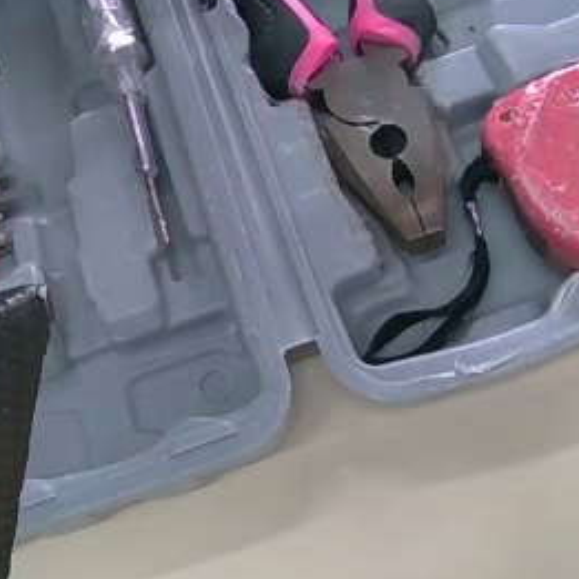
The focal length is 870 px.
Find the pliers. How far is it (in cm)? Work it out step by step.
Position in the image: (380, 129)
Endpoints: (253, 70), (428, 5)
Span in the image = sqrt((428 - 253)^2 + (70 - 5)^2) = 187 px
Actual span: about 4.9 cm
Distance from the camera = focal length * actual span / span in the image = 870 * 4.9 / 187 = 22.8 cm
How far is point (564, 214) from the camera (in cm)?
19.1
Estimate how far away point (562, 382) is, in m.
0.207
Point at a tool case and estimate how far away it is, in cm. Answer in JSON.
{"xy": [163, 395], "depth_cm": 21.0}
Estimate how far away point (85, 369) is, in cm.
21.4
